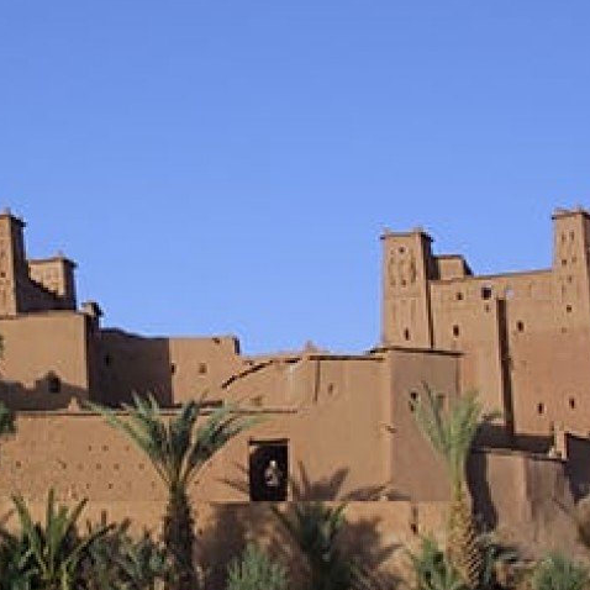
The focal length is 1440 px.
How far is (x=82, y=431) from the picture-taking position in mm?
28817

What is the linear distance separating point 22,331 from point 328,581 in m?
11.5

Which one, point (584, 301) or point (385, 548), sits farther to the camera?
point (584, 301)

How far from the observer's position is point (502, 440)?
3633 cm

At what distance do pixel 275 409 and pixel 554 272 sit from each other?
10919mm

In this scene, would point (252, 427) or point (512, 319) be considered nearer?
point (252, 427)

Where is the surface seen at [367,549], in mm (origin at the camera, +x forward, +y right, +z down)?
(26028, 1316, 4634)

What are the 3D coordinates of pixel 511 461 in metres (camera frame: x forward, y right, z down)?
(32.12, 4.82, 3.70)

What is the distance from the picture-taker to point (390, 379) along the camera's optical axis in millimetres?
31561

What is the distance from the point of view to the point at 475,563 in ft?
79.7

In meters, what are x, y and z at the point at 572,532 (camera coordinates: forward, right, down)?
(32.36, 6.22, 5.34)

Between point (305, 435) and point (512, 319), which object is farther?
point (512, 319)

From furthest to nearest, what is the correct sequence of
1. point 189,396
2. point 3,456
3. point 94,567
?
point 189,396 → point 3,456 → point 94,567

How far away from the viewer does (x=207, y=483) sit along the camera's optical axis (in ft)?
96.0

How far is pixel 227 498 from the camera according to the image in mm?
29246

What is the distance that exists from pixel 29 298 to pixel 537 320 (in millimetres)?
13116

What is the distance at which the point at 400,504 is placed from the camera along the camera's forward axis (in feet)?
88.1

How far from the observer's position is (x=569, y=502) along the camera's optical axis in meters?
33.1

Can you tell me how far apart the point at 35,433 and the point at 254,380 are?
5.89m

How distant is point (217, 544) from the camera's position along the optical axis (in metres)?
25.8

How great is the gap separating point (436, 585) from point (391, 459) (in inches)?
304

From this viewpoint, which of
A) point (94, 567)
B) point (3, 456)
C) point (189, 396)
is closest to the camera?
point (94, 567)

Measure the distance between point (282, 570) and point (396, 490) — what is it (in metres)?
7.97
